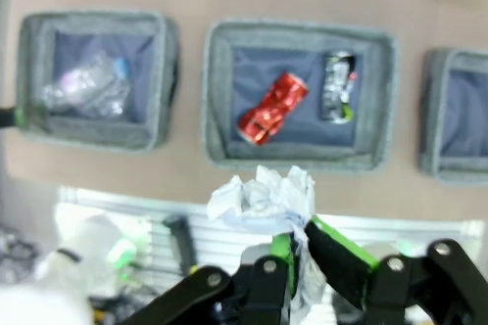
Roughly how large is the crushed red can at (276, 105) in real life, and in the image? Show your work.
True size ~ 12.4 cm
Endpoints: (246, 138), (301, 80)
Size in the image = sqrt((301 - 246)**2 + (138 - 80)**2) = 80 px
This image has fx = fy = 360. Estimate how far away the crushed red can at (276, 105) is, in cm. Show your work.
Depth = focal length * true size / size in the image = 360 * 12.4 / 80 = 55.8 cm
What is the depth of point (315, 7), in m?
0.577
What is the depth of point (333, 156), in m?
0.605
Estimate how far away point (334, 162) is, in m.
0.553
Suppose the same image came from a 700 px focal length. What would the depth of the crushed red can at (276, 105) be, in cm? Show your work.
Depth = focal length * true size / size in the image = 700 * 12.4 / 80 = 108.5 cm
